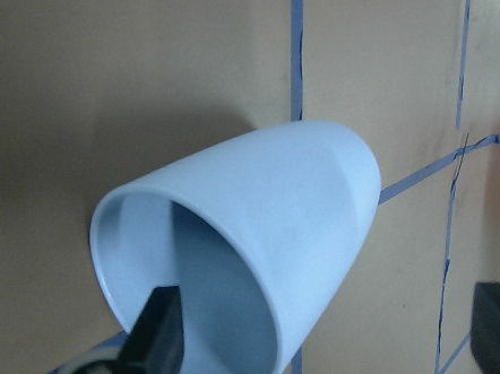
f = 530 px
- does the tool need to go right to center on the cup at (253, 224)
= no
